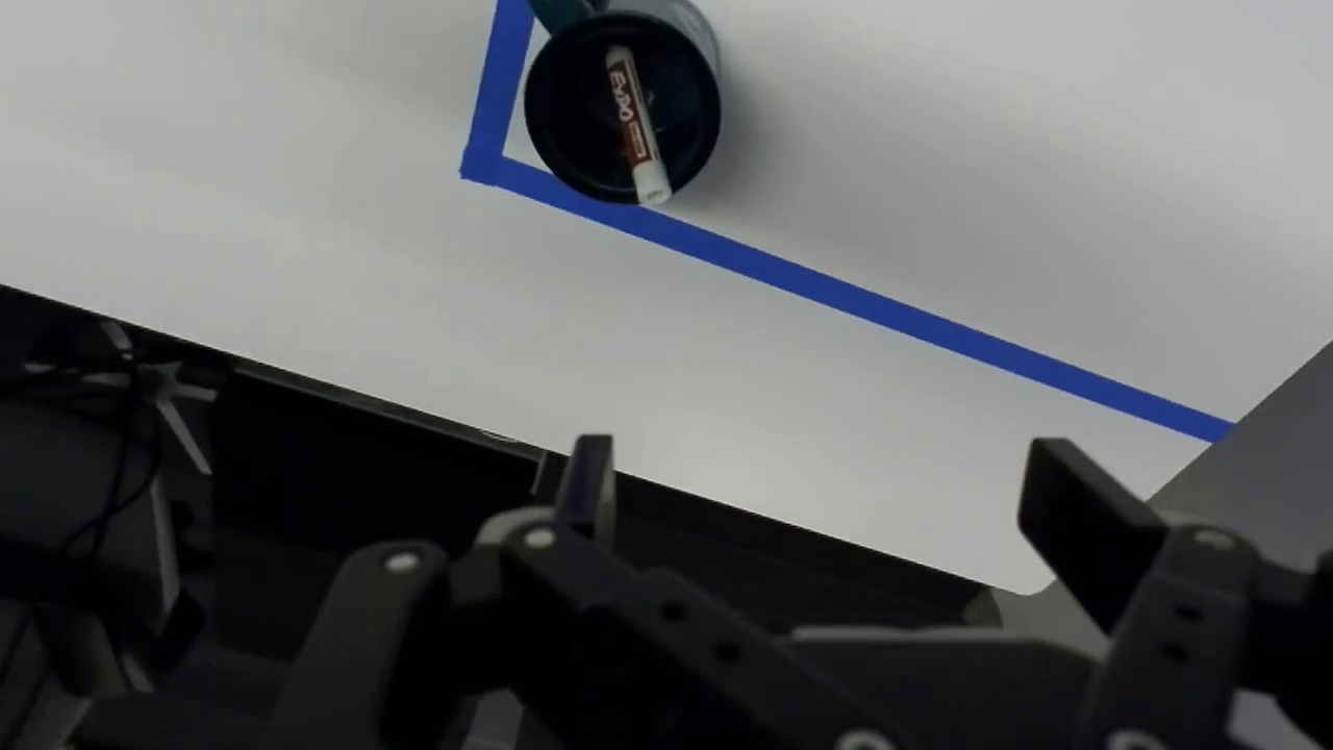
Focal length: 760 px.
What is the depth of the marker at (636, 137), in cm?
43.6
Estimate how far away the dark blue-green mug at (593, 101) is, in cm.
39.9
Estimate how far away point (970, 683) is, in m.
0.089
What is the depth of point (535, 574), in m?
0.107
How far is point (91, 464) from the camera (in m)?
1.117
